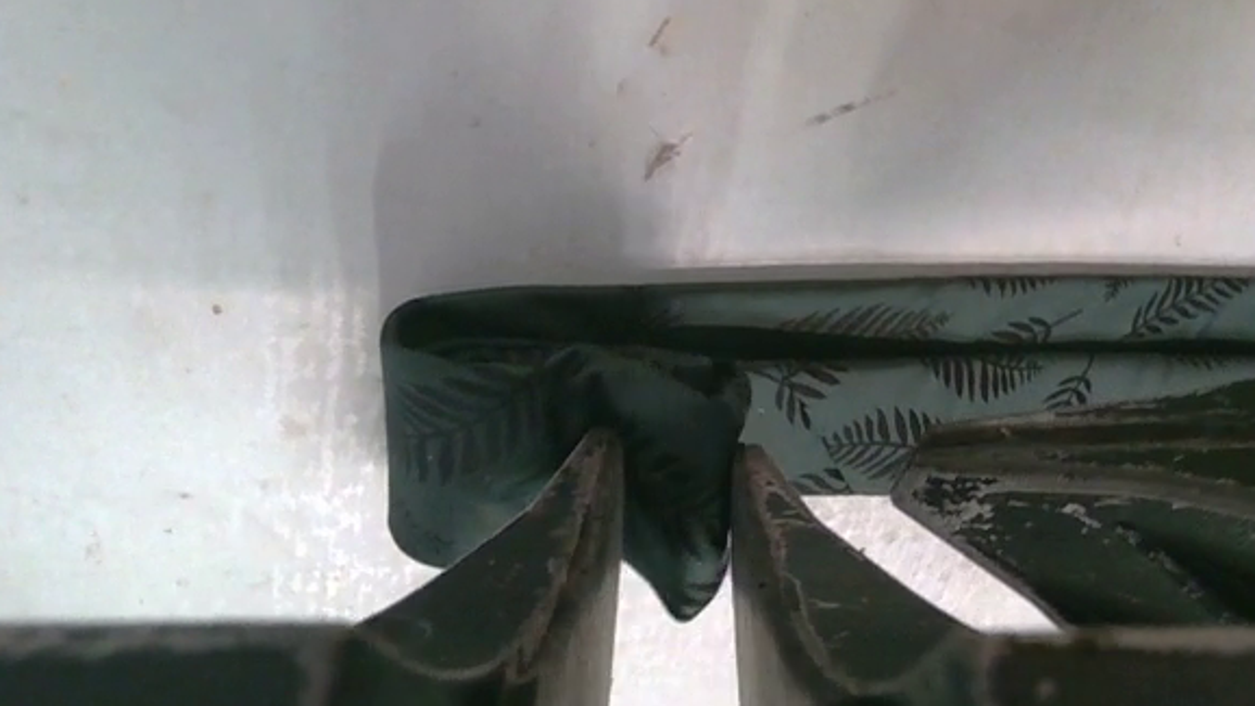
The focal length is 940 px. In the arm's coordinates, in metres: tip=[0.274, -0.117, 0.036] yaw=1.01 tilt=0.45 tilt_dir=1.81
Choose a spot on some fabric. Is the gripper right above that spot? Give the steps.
Fabric: pixel (821, 370)
Spot straight below the gripper: (675, 460)
Gap right in the picture ≈ 0.037 m
Gap up in the picture ≈ -0.005 m (measured parallel to the ground, though from here the point appears above the landing spot)
Picture right, in the arm's axes = (cos(yaw), sin(yaw)) = (cos(1.01), sin(1.01)) = (0.532, 0.847)
Picture up, in the arm's axes = (-sin(yaw), cos(yaw)) = (-0.847, 0.532)
Move = gap right * picture right + gap up * picture up = 0.037 * (0.532, 0.847) + (-0.005) * (-0.847, 0.532) = (0.024, 0.029) m
New position = tip + move = (0.274, -0.117) + (0.024, 0.029) = (0.298, -0.088) m
Distance to move = sqrt(0.024^2 + 0.029^2) = 0.038 m
Lined up (within 0.02 m)? 0.038 >= 0.02, so no
